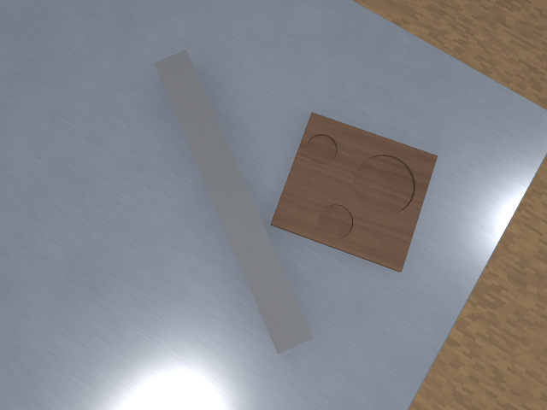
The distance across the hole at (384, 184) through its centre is 5.2 centimetres.
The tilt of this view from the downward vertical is 8 degrees.
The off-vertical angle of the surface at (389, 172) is 90 degrees.
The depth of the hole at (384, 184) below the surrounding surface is 0.4 centimetres.
